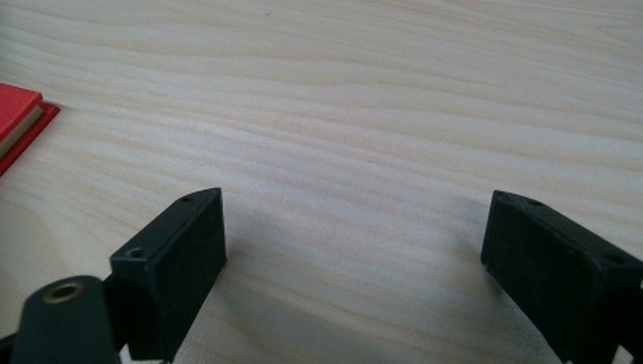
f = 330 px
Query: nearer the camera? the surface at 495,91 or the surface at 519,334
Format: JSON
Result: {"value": "surface at 519,334"}
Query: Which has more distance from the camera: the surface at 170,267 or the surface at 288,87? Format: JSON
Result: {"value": "surface at 288,87"}
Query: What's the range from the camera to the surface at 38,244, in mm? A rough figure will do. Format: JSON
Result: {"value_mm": 102}
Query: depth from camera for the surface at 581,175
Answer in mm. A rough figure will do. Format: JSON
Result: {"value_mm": 115}
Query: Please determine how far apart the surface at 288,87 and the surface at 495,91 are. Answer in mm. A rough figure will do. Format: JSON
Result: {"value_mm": 85}
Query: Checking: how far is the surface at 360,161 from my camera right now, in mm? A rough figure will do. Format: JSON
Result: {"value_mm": 118}
